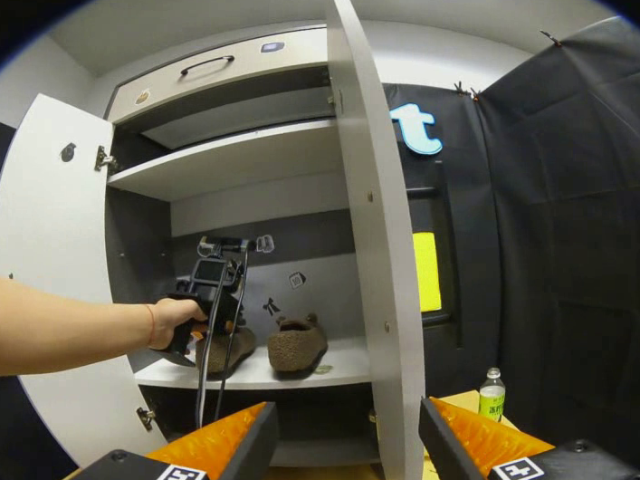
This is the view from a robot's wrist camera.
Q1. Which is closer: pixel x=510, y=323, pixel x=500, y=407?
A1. The nearer one is pixel x=500, y=407.

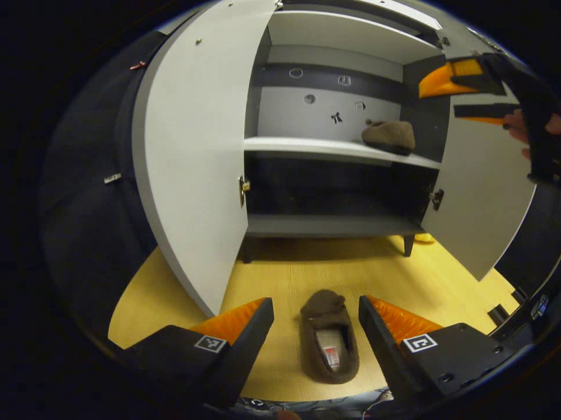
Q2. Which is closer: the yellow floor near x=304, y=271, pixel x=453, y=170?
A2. The nearer one is pixel x=453, y=170.

